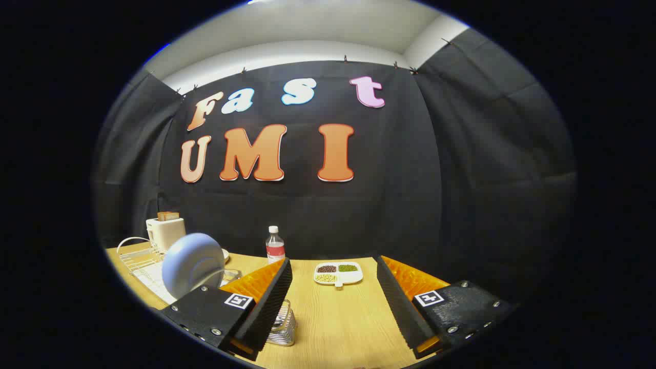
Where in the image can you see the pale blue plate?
[193, 265]

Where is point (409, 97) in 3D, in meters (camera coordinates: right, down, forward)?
(0.408, -0.580, 0.693)

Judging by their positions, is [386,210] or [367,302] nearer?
[367,302]

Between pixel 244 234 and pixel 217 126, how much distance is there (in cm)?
67.6

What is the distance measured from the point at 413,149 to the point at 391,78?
570mm

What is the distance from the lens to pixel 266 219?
0.68 meters

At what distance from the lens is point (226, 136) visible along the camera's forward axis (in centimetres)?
69.1

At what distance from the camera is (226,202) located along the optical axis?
67.4cm

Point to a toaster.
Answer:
(165, 231)

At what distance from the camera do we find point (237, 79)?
0.72m

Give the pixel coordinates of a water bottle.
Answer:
(275, 245)

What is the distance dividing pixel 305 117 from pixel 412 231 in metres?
0.76

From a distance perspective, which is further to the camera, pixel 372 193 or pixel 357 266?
pixel 372 193

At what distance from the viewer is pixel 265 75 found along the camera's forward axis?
28.44 inches

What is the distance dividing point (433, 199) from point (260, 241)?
79.7 centimetres

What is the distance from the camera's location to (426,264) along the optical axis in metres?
0.63

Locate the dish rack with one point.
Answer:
(139, 260)

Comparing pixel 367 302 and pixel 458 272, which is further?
pixel 458 272

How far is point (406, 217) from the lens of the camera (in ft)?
2.19

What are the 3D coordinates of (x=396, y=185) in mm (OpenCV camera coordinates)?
(279, -28, 695)

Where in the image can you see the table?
(338, 318)

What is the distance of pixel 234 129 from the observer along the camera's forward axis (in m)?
0.69

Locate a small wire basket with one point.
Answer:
[283, 323]
